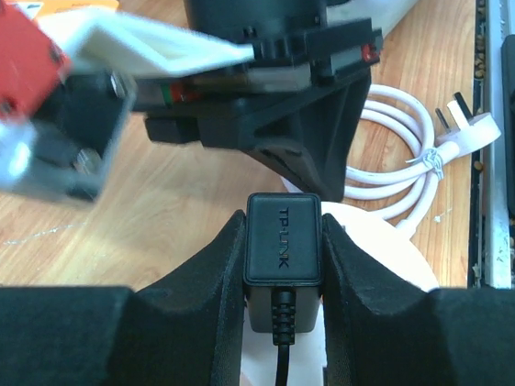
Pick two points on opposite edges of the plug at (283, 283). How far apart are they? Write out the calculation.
Physical span ~ 4.8 cm
Opposite edges: (283, 193), (283, 344)
Span in the image = 344 - 193 = 151 px
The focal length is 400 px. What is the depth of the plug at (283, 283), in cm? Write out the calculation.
Distance = focal length * physical span / span in the image = 400 * 4.8 / 151 = 12.7 cm
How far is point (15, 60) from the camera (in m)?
0.08
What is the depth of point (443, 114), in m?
0.30
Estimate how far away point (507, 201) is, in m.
0.25
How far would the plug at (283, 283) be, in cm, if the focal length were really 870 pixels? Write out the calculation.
Distance = focal length * physical span / span in the image = 870 * 4.8 / 151 = 27.7 cm
